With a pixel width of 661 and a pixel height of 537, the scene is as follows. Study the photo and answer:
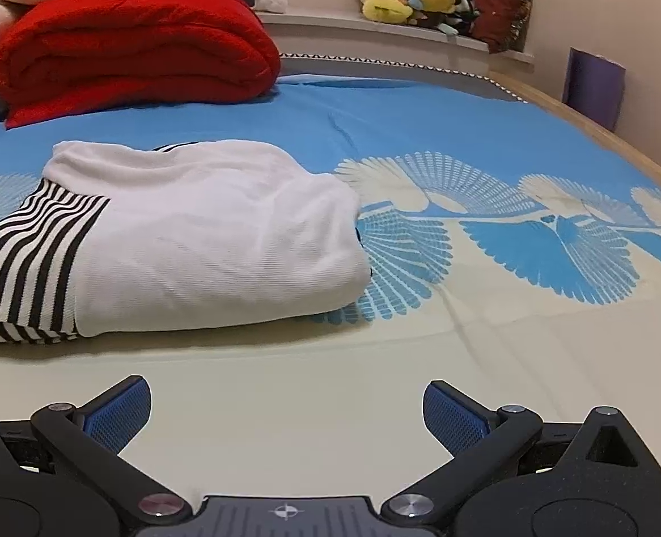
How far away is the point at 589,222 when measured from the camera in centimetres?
53.9

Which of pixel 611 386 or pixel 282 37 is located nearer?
pixel 611 386

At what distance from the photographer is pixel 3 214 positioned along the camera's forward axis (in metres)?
0.400

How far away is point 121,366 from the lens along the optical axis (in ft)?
0.867

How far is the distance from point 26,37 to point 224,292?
0.710 meters

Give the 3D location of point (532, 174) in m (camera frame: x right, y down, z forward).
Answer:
(0.348, -0.162, 0.659)

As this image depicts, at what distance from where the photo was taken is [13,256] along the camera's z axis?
9.42 inches

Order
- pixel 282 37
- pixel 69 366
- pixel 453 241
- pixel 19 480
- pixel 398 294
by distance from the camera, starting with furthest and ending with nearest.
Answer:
pixel 282 37 → pixel 453 241 → pixel 398 294 → pixel 69 366 → pixel 19 480

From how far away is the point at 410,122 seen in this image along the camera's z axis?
77.1 cm

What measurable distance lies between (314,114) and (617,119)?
117.8 cm

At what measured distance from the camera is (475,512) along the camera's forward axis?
0.053m

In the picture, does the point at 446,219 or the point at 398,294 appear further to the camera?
the point at 446,219

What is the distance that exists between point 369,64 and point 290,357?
1154mm

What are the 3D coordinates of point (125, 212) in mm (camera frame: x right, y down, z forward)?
(-153, -43, 290)

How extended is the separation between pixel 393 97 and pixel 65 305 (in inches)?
33.27

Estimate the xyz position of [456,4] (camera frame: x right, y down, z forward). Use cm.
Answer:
(47.5, -95.2, 127.4)

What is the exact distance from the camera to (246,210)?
323 millimetres

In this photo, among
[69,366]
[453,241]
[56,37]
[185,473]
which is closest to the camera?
[185,473]

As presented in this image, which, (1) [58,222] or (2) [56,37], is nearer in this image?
(1) [58,222]

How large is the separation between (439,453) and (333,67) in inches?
43.08

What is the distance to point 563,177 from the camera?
67.3cm

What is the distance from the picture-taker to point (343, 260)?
11.87 inches

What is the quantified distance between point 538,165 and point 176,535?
799mm
